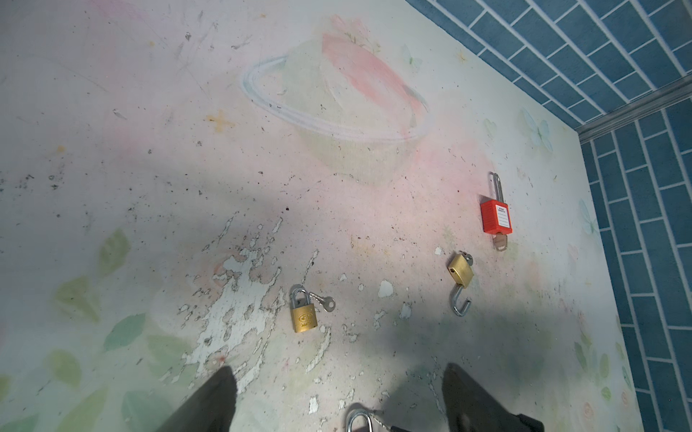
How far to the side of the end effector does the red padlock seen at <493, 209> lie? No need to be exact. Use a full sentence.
Measured left/right from the fingertips, the red padlock seen at <493, 209> sits 24 centimetres right.
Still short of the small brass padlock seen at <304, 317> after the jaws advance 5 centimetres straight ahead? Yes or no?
Yes
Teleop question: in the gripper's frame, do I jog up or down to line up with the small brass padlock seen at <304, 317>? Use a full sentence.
In the gripper frame, pointing straight at the small brass padlock seen at <304, 317> requires the gripper to move down.
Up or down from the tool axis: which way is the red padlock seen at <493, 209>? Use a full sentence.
To aim directly at the red padlock seen at <493, 209>, the end effector must shift, in its own frame, down.
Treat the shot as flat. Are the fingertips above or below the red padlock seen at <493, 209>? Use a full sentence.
In the shot, the fingertips are below the red padlock seen at <493, 209>.
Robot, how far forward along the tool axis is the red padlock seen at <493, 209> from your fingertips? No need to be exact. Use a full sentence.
The forward distance from the fingertips along the gripper's axis to the red padlock seen at <493, 209> is 28 centimetres.
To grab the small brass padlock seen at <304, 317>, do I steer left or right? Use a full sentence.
To reach the small brass padlock seen at <304, 317>, the hand has to go left.
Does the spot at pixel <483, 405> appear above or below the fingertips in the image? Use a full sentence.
In the image, the spot at pixel <483, 405> is below the fingertips.
